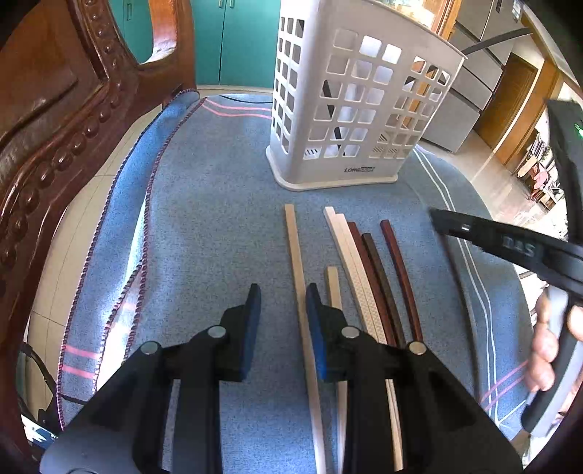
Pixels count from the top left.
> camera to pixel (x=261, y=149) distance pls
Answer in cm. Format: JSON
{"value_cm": 19.9}
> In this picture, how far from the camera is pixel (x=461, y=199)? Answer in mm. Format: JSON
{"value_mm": 205}
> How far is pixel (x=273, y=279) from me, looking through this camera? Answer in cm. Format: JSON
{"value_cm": 13.3}
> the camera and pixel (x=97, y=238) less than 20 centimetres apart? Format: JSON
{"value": true}
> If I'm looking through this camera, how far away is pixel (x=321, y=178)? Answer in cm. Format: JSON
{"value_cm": 18.1}
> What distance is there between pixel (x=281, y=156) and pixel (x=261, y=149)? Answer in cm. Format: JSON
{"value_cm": 3.7}
